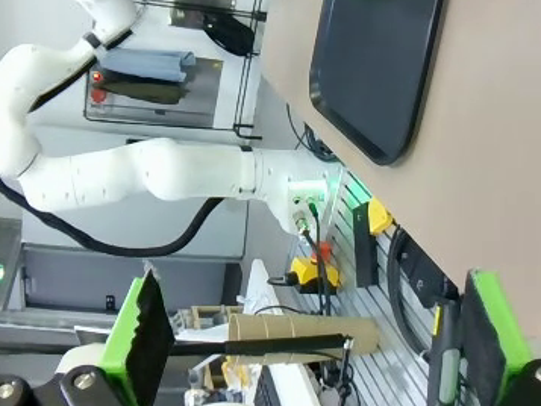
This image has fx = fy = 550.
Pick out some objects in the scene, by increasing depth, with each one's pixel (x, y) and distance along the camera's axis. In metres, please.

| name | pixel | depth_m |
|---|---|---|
| brown cardboard tube | [364, 332] | 0.897 |
| blue cloth | [149, 64] | 4.097 |

